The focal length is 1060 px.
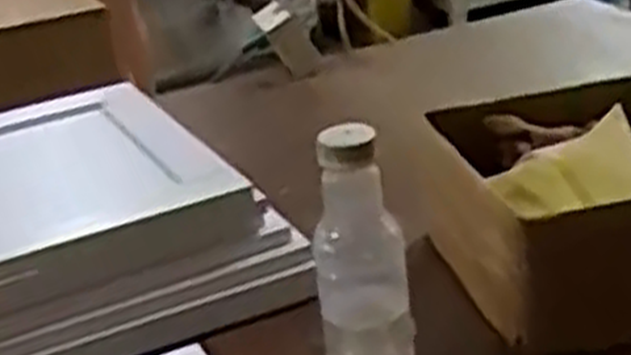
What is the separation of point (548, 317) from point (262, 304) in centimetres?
24.3

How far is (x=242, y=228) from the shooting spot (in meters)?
0.862

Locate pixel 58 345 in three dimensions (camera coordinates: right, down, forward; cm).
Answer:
(-19.7, 12.9, 81.4)

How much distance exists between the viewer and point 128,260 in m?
0.837

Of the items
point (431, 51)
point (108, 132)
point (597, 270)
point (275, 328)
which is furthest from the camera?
point (431, 51)

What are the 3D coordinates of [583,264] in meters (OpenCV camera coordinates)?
(0.191, 0.062, 0.746)

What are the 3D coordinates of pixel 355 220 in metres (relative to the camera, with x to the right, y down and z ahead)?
(0.027, 0.029, 0.702)

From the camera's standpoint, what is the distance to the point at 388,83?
4.807 feet

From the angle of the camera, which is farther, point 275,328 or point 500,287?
point 275,328

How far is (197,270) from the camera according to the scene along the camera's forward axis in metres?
0.855

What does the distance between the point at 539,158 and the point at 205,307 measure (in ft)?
0.988

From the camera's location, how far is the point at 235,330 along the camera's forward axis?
0.870 metres

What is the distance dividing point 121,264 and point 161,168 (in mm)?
315

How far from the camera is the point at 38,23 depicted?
5.848 feet

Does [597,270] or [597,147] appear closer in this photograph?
[597,270]

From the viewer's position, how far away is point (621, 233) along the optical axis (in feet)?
2.443

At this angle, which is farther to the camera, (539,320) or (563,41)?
(563,41)

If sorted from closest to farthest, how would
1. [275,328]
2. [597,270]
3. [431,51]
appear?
[597,270] → [275,328] → [431,51]

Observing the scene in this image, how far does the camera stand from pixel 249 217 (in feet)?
2.823

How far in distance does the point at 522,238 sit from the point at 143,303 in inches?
11.98

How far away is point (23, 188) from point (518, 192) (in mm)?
518

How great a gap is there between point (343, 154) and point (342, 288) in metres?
0.105

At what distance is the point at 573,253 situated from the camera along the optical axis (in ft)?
2.431
